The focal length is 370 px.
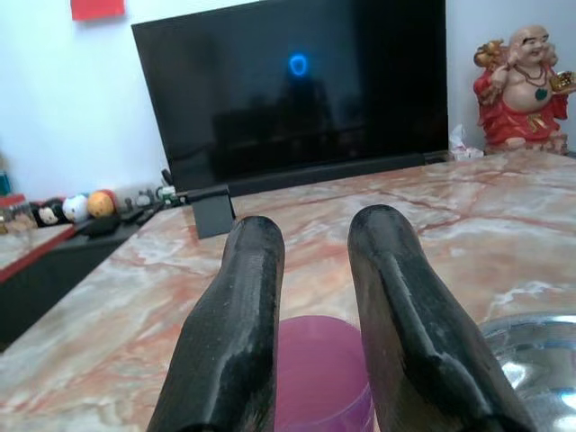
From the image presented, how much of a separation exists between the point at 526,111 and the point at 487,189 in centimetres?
87.7

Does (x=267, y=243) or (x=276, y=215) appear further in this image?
(x=276, y=215)

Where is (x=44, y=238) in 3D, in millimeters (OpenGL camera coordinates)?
(-572, -64, -838)

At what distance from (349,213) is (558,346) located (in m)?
0.421

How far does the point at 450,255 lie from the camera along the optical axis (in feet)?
1.413

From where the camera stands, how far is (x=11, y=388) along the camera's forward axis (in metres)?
0.347

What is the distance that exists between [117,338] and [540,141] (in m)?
1.415

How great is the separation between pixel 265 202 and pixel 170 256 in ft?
0.851

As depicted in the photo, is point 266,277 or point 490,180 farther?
point 490,180

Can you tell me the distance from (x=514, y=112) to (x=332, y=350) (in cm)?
139.6

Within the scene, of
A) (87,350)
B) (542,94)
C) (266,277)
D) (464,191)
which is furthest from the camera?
(542,94)

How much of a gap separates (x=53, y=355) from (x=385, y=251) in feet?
1.420

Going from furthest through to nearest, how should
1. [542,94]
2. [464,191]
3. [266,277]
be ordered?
[542,94] > [464,191] > [266,277]

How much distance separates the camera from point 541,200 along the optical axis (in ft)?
1.755

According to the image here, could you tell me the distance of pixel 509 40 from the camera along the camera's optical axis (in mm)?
1342

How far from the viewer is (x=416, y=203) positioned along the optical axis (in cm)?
61.4

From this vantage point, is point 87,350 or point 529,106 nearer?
point 87,350

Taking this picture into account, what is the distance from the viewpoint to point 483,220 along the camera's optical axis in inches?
19.89

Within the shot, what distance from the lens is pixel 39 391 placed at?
0.334 metres

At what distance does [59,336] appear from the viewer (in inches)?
16.59

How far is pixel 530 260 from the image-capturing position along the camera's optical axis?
39.0 centimetres

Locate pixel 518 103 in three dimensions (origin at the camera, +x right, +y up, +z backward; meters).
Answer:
(0.798, 0.379, -1.264)

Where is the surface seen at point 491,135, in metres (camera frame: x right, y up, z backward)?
(0.746, 0.282, -1.341)
